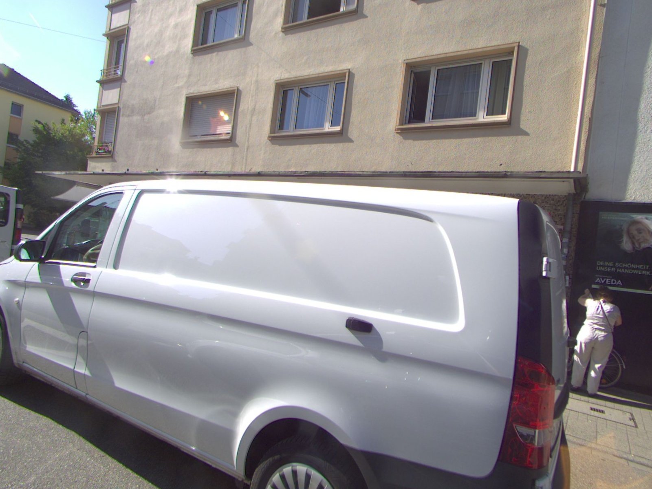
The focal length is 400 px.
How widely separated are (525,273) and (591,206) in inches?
241

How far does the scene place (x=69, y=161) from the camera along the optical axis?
36128 mm

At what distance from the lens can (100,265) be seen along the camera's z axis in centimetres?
295

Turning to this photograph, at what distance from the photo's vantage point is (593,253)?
625 cm

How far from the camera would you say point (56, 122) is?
141 feet

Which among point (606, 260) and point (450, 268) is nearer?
point (450, 268)

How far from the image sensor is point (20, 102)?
40.7m

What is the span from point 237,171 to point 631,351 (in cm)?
956

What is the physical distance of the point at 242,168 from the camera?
11173mm

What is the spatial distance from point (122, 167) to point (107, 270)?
43.4 feet

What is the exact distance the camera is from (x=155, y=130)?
13665mm

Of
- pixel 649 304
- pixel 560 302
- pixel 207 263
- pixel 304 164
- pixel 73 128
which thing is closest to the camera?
pixel 560 302

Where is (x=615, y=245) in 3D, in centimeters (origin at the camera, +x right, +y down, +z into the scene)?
(459, 2, 609)

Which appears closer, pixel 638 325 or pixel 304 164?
pixel 638 325

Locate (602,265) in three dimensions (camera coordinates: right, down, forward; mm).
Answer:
(4456, 317, 6194)

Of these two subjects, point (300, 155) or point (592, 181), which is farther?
point (300, 155)

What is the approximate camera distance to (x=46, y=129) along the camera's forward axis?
140 feet

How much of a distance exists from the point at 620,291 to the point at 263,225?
20.3ft

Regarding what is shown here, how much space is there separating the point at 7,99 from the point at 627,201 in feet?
163

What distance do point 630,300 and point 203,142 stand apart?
11045mm

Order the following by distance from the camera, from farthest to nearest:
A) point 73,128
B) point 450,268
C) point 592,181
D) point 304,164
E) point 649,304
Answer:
point 73,128, point 304,164, point 592,181, point 649,304, point 450,268

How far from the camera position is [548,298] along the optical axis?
1.46 metres

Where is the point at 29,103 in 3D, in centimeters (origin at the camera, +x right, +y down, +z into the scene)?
(-2848, -1304, 4116)
